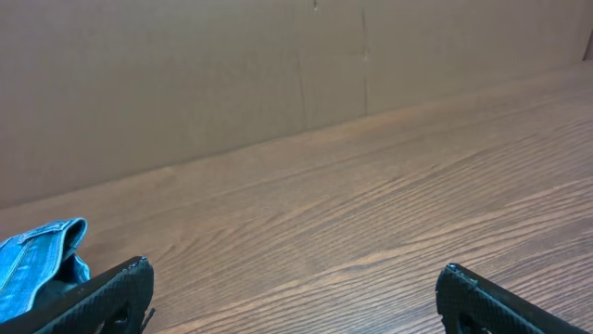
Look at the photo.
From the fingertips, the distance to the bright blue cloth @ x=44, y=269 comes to 11 inches.
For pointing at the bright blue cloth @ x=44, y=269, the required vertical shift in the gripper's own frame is down.
